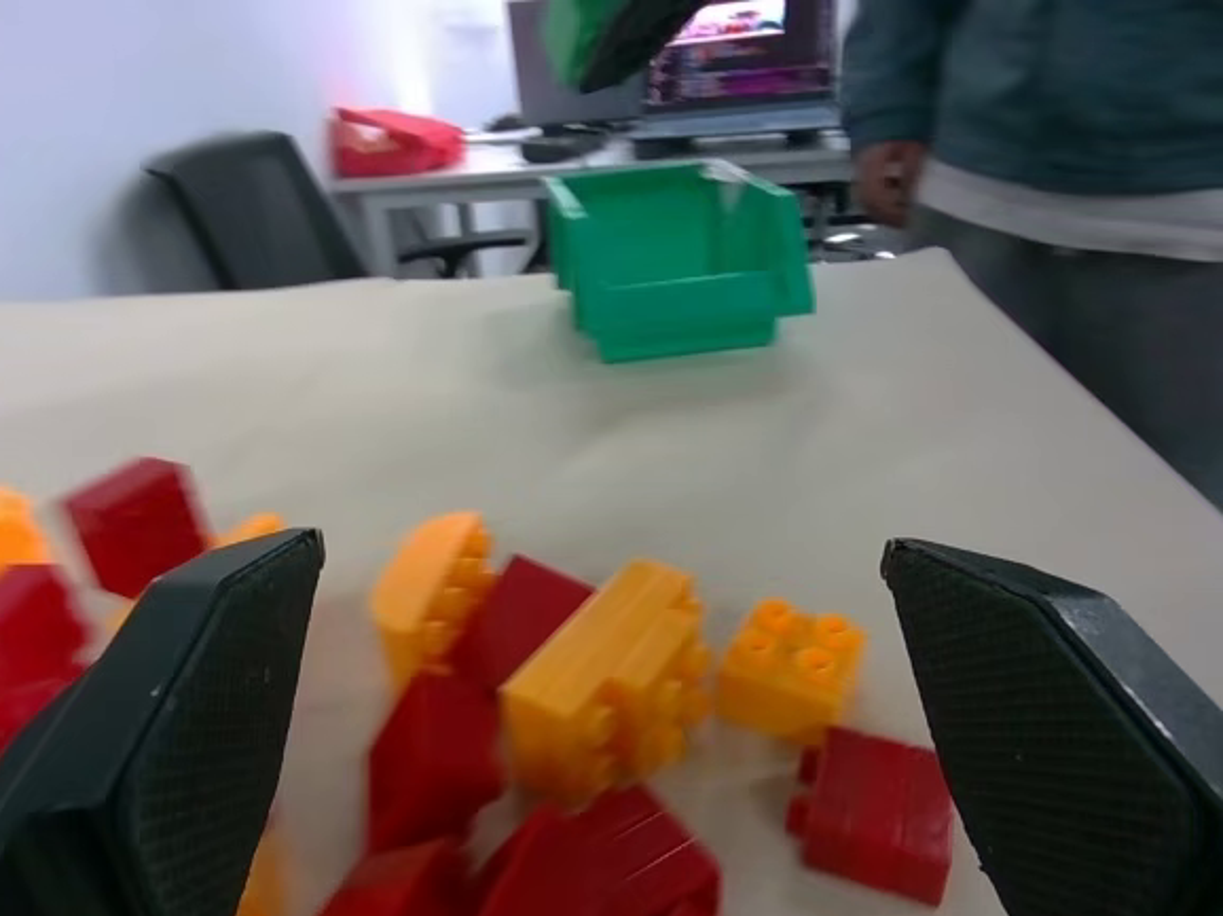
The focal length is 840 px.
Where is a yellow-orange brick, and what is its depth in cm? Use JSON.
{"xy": [788, 671], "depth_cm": 22.6}
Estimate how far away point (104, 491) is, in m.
0.271
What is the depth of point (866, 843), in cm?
18.4
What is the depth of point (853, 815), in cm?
18.8
